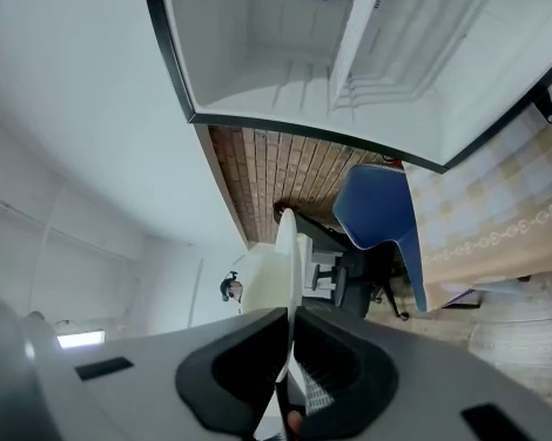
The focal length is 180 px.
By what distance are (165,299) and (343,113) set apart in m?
2.969

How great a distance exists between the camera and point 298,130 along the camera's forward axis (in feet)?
0.754

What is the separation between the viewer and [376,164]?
53.5 cm

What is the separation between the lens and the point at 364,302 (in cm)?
98.9

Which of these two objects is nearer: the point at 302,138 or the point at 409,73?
the point at 409,73

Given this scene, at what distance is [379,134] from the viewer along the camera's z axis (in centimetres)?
21.5

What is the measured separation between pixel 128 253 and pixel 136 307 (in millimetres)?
832

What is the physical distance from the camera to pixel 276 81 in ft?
0.778

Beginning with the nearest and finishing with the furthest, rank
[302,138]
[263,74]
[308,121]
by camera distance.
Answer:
[308,121] < [263,74] < [302,138]

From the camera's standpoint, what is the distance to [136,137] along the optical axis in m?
0.632

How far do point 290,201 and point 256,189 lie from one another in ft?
0.842

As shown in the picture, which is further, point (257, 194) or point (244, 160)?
point (257, 194)

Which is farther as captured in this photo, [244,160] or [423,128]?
[244,160]

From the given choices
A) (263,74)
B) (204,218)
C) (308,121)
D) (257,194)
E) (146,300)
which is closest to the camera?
(308,121)

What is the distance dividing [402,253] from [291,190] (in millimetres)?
736

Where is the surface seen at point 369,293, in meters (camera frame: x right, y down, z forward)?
(0.598, 0.480, 1.013)

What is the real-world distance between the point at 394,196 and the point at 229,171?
2.858 ft

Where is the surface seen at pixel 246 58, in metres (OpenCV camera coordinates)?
(-0.060, -0.298, 0.257)

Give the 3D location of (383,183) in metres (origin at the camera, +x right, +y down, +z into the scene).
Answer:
(0.373, -0.130, 0.549)

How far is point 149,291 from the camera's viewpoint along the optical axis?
2279mm

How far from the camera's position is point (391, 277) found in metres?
1.121

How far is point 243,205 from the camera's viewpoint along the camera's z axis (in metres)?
1.456

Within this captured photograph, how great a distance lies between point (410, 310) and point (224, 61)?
1.614m
